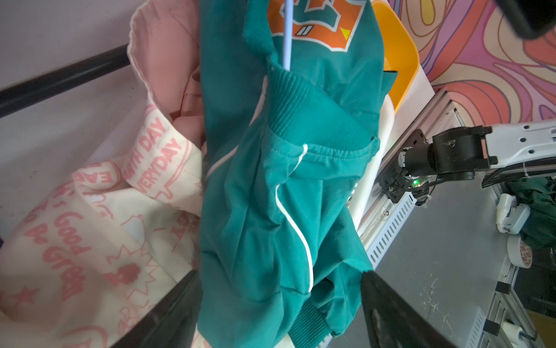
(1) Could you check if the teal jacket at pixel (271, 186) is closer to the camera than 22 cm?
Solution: yes
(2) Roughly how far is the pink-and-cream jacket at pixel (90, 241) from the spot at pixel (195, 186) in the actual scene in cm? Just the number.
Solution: 6.4
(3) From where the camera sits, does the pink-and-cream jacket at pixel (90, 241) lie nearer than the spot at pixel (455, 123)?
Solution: yes
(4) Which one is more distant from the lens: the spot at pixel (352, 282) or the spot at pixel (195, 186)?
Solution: spot at pixel (352, 282)
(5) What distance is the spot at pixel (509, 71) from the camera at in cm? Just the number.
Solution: 47.0
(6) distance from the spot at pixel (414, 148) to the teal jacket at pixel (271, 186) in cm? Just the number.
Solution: 43.2
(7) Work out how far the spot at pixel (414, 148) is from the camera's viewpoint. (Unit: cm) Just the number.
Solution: 42.0
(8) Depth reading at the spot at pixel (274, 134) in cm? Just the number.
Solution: 10.0
